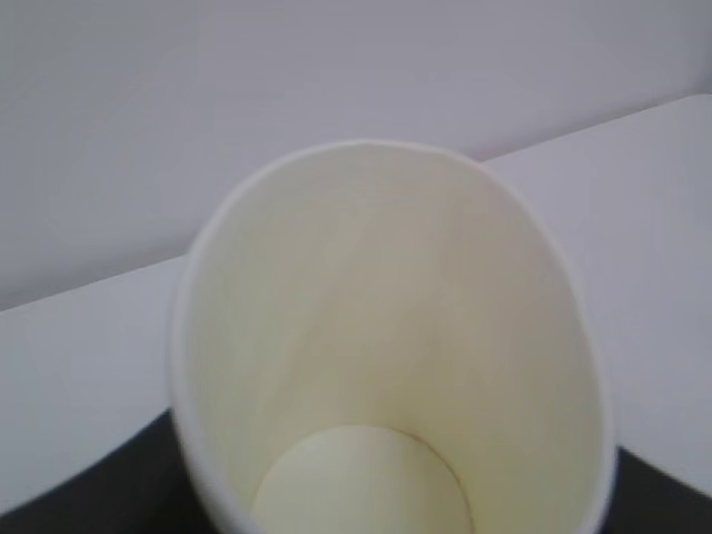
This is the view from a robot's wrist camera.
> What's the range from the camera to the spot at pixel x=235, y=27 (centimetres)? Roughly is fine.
33
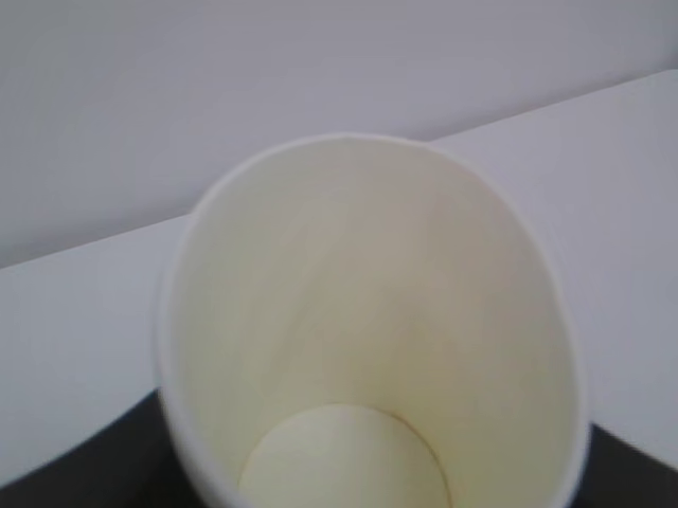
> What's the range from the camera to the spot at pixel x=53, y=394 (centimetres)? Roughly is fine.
26
